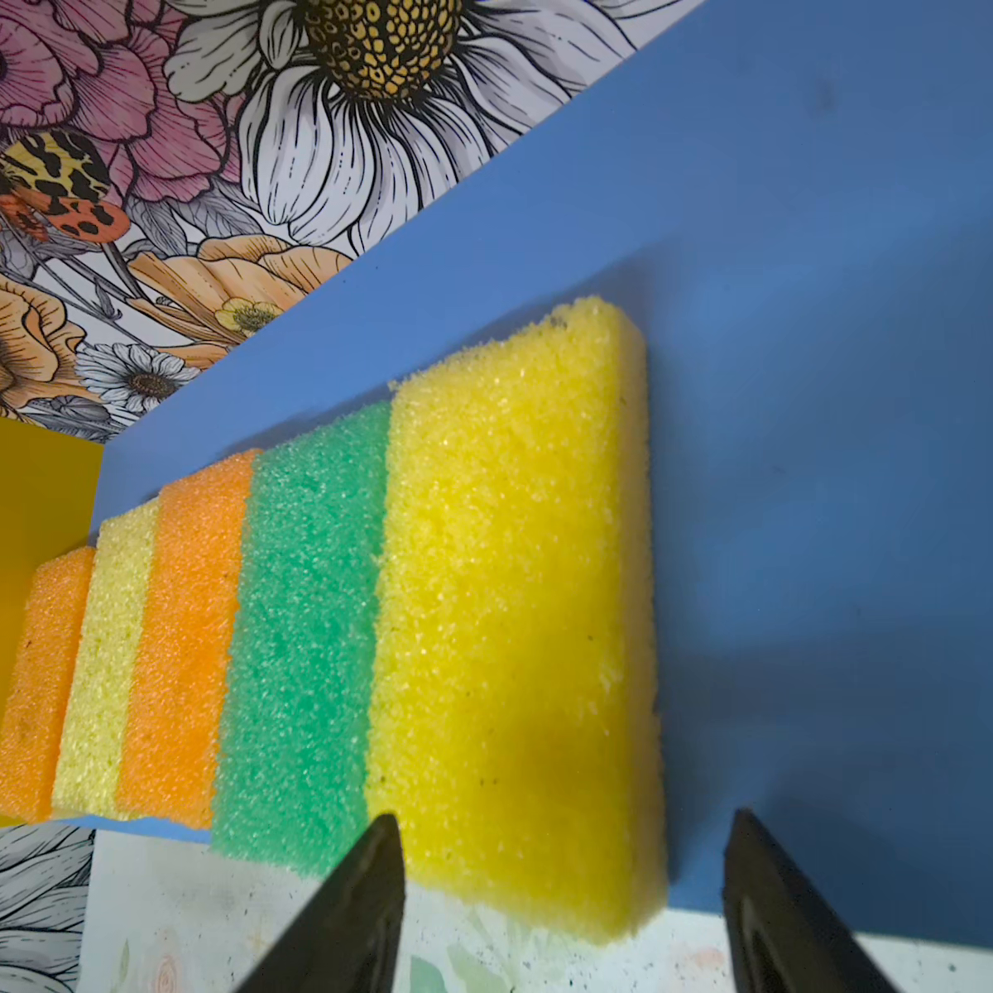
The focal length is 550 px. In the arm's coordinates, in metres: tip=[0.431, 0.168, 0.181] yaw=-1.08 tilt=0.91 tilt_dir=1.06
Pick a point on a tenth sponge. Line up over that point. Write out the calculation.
Tenth sponge: at (514, 602)
Where the gripper would land: (580, 834)
Gap right in the picture ~ -0.015 m
Gap up in the picture ~ 0.040 m
Picture right, in the arm's axes = (cos(yaw), sin(yaw)) = (cos(-1.08), sin(-1.08)) = (0.471, -0.882)
Picture up, in the arm's axes = (-sin(yaw), cos(yaw)) = (0.882, 0.471)
Move = gap right * picture right + gap up * picture up = -0.015 * (0.471, -0.882) + 0.040 * (0.882, 0.471) = (0.028, 0.032) m
Target = tip + move = (0.431, 0.168) + (0.028, 0.032) = (0.459, 0.200) m
Length of the move = sqrt(0.028**2 + 0.032**2) = 0.043 m
Lined up to begin with (within 0.02 m)? 0.043 >= 0.02, so no
